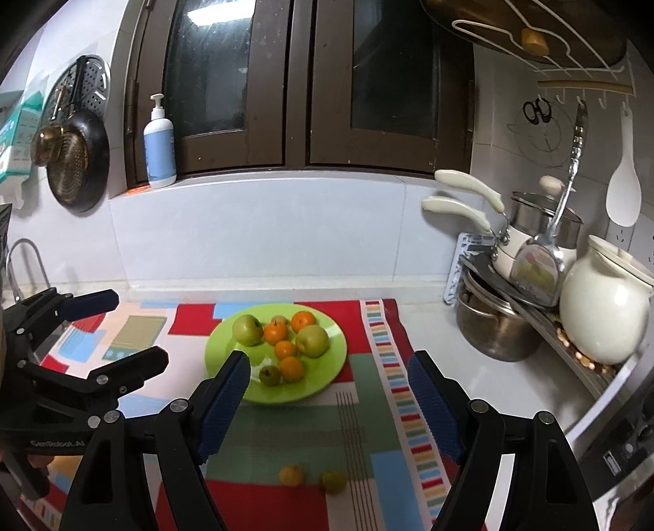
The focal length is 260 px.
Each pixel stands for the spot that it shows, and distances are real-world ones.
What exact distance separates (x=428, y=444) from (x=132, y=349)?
49.8cm

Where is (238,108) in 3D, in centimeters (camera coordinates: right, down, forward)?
(-17.0, -30.8, 41.2)

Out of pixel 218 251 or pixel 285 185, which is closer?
pixel 285 185

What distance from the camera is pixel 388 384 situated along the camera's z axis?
332mm

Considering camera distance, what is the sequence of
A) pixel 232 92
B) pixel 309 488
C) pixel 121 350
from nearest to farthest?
pixel 309 488 → pixel 121 350 → pixel 232 92

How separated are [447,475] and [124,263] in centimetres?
68.1

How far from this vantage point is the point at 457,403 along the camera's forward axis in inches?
2.69

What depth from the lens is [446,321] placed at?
472 millimetres

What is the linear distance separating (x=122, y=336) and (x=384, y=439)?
495 mm

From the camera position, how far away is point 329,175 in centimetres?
44.1

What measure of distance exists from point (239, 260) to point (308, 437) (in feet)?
1.10

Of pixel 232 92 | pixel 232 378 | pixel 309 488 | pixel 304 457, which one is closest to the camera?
pixel 232 378

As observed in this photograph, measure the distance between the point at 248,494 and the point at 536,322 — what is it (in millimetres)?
416

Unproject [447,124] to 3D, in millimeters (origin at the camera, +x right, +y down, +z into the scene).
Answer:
(254, -307, 447)

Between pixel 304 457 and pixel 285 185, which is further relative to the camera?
pixel 285 185

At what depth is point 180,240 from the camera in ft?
1.43

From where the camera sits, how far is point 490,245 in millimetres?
457

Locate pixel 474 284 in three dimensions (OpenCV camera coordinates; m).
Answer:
(0.252, 0.029, 0.388)

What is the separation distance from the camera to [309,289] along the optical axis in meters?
0.49

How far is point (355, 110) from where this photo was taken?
43.3 centimetres

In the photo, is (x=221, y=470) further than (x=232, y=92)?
No

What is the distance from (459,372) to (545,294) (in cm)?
18.4

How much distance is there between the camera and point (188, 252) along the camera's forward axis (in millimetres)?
450
